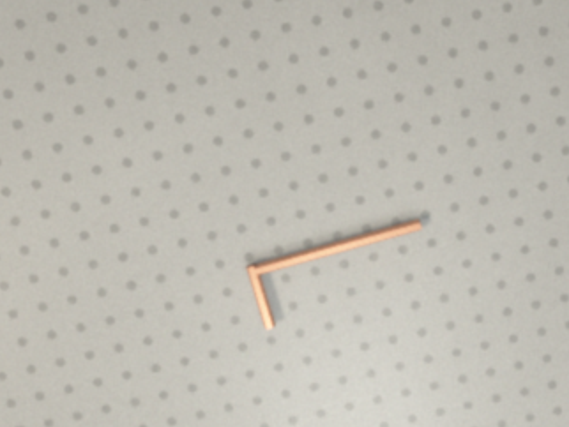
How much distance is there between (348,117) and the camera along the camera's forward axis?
0.675 feet

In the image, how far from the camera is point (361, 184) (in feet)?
0.693

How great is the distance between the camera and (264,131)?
8.20 inches

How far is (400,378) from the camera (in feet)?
0.750

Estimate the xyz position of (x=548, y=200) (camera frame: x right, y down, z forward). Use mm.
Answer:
(89, -4, 210)

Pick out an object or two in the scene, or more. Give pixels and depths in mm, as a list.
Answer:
- hex key (315,254): 215 mm

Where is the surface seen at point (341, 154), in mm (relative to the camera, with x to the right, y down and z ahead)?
(19, -20, 209)

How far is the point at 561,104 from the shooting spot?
0.660ft

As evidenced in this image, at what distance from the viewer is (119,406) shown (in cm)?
23.6

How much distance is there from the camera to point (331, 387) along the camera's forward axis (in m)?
0.230

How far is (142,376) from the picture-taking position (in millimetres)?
232
